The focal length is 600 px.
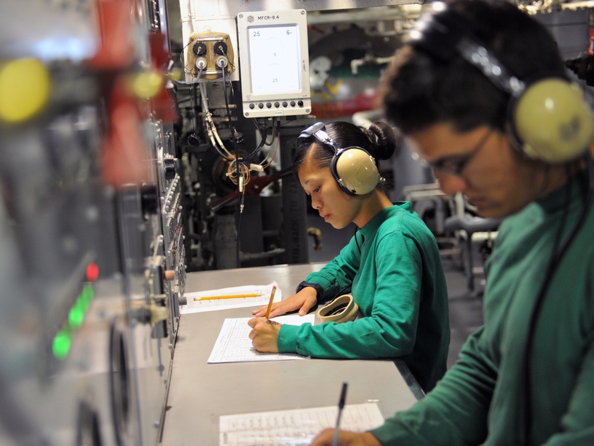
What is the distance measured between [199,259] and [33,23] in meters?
2.76

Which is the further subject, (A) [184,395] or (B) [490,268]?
(A) [184,395]

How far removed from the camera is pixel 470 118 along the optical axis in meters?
0.71

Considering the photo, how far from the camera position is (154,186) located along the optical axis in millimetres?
1119

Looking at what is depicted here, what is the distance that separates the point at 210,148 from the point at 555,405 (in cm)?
227

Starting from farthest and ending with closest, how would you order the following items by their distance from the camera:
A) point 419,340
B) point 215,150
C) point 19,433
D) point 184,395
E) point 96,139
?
point 215,150 > point 419,340 > point 184,395 > point 96,139 > point 19,433

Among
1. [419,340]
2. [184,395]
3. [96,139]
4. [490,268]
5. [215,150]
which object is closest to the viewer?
[96,139]

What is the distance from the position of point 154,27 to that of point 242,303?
0.87 meters

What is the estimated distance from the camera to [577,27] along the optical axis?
5153mm

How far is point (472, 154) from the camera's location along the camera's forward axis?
729 mm

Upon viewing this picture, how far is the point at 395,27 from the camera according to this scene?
5.88 m

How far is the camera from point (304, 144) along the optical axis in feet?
5.39

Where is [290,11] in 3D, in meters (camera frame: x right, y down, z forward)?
(-0.02, -0.83, 2.34)

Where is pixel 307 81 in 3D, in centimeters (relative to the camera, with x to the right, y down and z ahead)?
(4, -57, 239)

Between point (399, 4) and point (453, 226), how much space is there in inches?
86.1

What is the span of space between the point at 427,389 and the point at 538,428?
71 centimetres

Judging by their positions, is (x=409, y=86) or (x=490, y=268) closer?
(x=409, y=86)

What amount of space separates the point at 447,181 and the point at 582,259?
19 cm

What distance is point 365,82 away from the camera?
21.5 feet

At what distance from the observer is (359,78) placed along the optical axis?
6543 mm

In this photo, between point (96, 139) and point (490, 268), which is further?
point (490, 268)

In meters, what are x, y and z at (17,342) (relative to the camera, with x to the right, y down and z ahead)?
(-0.19, 0.08, 0.40)

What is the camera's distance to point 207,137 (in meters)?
2.56
